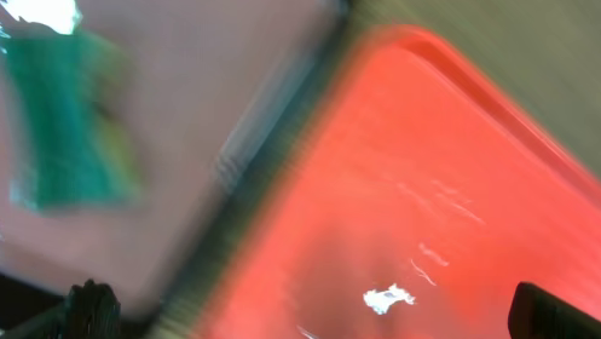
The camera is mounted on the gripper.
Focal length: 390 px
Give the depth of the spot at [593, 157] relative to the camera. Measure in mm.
Approx. 360 mm
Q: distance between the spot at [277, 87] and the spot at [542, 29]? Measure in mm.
Approx. 236 mm
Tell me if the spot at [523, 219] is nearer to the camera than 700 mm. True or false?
True
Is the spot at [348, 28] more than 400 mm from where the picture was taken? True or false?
False
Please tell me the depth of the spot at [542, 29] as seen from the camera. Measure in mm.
Approx. 318 mm
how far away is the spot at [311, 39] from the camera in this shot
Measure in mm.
Approx. 256 mm
